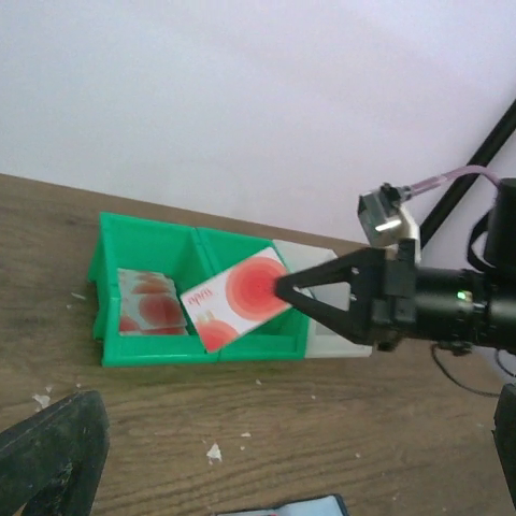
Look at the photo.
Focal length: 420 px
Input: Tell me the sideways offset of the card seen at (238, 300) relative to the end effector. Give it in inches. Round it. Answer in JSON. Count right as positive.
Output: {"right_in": -2}
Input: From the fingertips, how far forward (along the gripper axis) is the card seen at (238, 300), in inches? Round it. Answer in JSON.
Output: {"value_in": 8}
